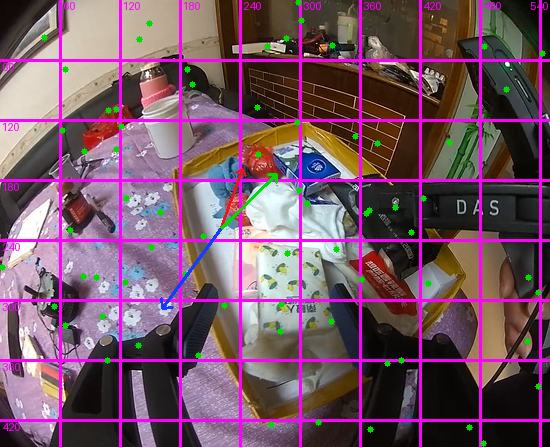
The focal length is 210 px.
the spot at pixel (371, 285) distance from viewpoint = 15.8 cm
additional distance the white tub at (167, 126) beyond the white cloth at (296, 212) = 12.7 cm
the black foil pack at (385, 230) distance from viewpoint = 17.4 cm
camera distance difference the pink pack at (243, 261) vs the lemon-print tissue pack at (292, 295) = 5.1 cm
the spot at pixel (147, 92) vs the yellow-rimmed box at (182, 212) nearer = The yellow-rimmed box at (182, 212)
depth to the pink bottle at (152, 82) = 33.3 cm
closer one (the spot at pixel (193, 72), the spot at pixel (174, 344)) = The spot at pixel (174, 344)
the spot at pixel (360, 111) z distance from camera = 68.1 cm
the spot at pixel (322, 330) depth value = 13.9 cm
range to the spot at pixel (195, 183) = 30.1 cm
